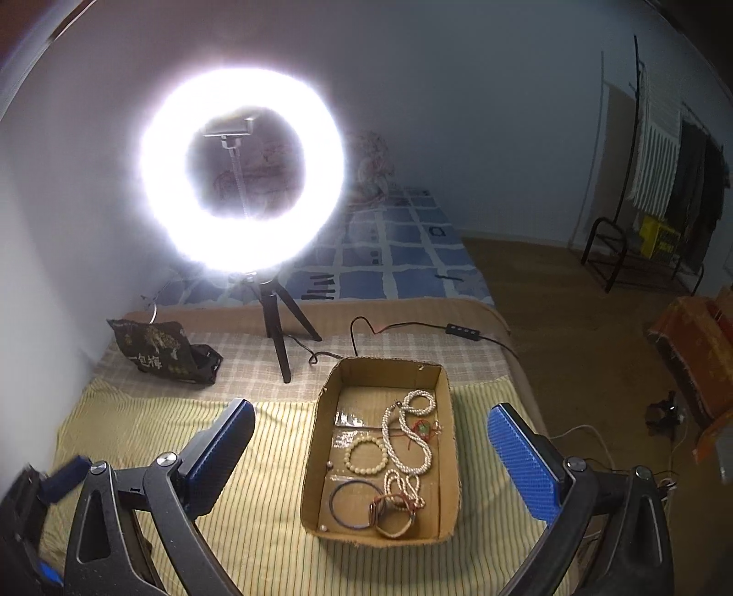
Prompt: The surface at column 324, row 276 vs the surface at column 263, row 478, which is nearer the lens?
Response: The surface at column 263, row 478.

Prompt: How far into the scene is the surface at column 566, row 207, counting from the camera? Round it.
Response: 147 centimetres.

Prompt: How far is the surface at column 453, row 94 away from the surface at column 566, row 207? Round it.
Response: 107 centimetres.

